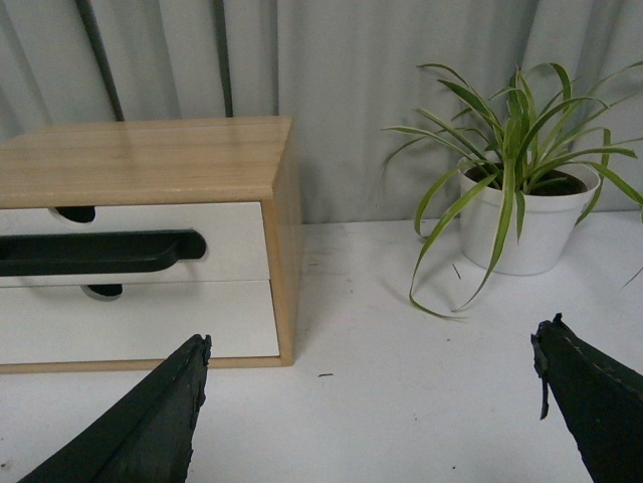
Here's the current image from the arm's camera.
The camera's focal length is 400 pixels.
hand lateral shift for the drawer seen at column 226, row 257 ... left by 0.093 m
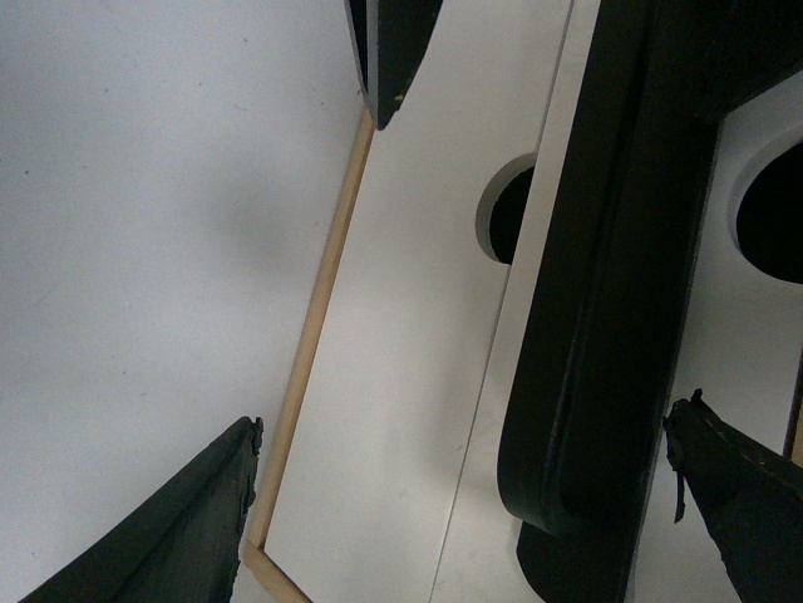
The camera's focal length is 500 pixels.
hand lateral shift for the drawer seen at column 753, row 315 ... right by 0.069 m
